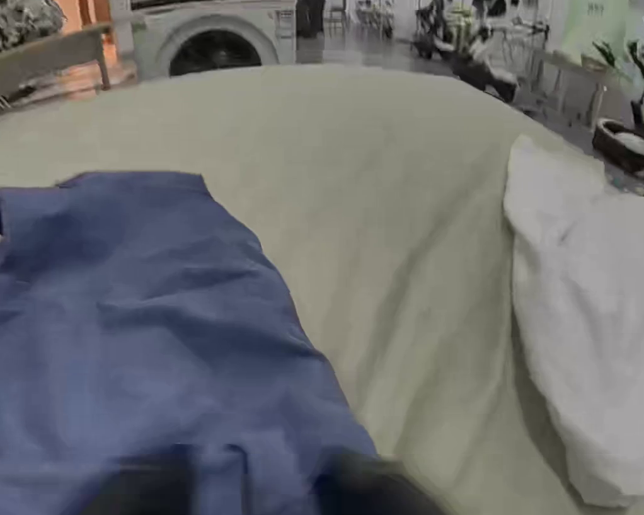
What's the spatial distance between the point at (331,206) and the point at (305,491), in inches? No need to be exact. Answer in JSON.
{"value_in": 9}
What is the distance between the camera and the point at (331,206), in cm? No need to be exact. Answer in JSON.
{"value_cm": 28}
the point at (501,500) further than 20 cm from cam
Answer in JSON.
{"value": false}
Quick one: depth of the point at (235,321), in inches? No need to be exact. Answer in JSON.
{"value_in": 7}
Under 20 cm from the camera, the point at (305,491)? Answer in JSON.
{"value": true}
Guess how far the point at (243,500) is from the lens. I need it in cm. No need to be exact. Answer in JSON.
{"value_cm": 9}
